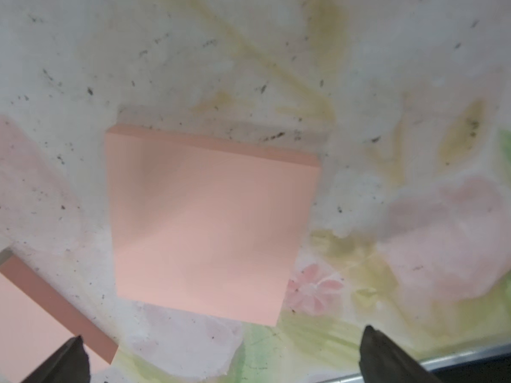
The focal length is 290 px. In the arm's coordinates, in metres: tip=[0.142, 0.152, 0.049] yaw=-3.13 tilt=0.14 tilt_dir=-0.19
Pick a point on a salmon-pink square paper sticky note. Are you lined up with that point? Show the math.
Salmon-pink square paper sticky note: at (207, 224)
Where the gripper would land: (234, 281)
Gap right in the picture ≈ -0.011 m
Gap up in the picture ≈ 0.026 m
Picture right, in the arm's axes = (cos(yaw), sin(yaw)) = (cos(-3.13), sin(-3.13)) = (-1.000, -0.012)
Picture up, in the arm's axes = (-sin(yaw), cos(yaw)) = (0.012, -1.000)
Move = gap right × picture right + gap up × picture up = -0.011 × (-1.000, -0.012) + 0.026 × (0.012, -1.000) = (0.011, -0.026) m
New position = tip + move = (0.142, 0.152) + (0.011, -0.026) = (0.153, 0.126) m
Distance to move = √(0.011² + (-0.026)²) = 0.028 m
Lined up (within 0.02 m)? 0.028 ≥ 0.02, so no
